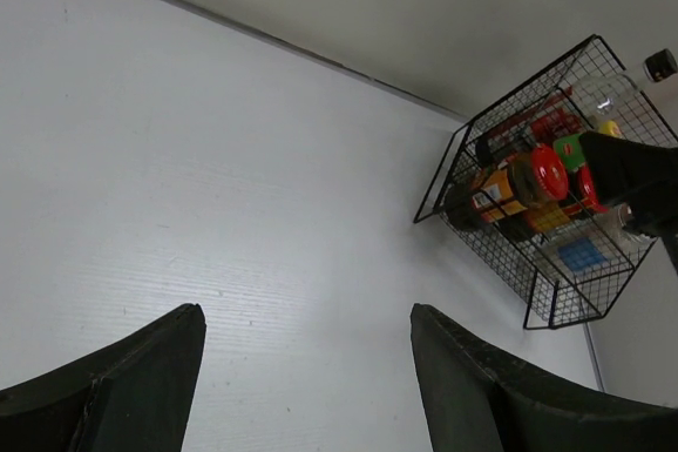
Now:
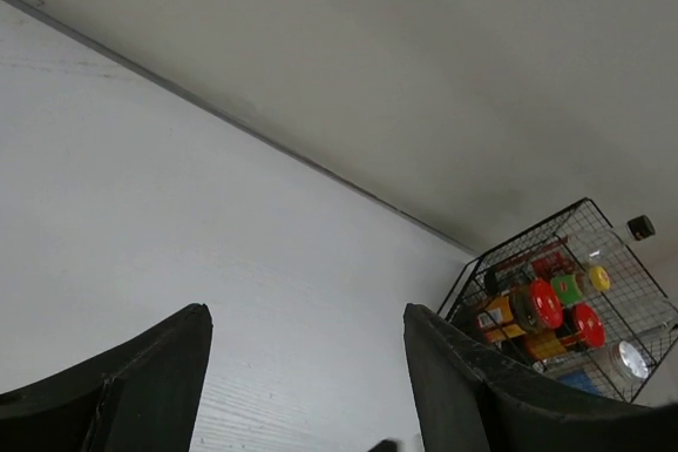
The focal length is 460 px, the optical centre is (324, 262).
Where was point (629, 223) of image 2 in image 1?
[647, 62]
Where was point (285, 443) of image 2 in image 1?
[272, 369]
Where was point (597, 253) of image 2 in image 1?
[607, 103]
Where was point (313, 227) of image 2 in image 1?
[271, 115]
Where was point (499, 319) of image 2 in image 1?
[497, 198]
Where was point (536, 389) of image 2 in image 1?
on the gripper
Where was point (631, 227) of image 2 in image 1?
[649, 66]
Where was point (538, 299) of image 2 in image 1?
[542, 169]
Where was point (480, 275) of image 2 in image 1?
[471, 145]
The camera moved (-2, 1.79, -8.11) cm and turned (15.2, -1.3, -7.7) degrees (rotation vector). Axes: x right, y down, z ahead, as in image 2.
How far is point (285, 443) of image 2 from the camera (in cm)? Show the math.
In image 1: (272, 369)
Lens distortion: small
Corrected for the turn = (272, 369) rotated by (-15.2, 1.3, 7.7) degrees = (254, 500)
Disparity in y = 500 - 443 = 57 px
Pixels from centre = 500 - 262 = 238 px
Depth = (focal length · move down - pixels from centre · move ahead) / disparity = (460 · 1.79 - 238 · (-8.11)) / 57 = (823.4 - (-1930.18)) / 57 = 2753.58 / 57 = 48.3 cm
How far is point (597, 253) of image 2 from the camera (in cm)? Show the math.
In image 1: (607, 103)
Lens distortion: small
Corrected for the turn = (607, 103) rotated by (-15.2, 1.3, 7.7) degrees = (619, 267)
Disparity in x = 619 - 597 = 22 px
Pixels from centre = 619 - 324 = 295 px
Depth = (focal length · move right - pixels from centre · move ahead) / disparity = (460 · (-2) - 295 · (-8.11)) / 22 = (-920 - (-2392.45)) / 22 = 1472.45 / 22 = 66.9 cm
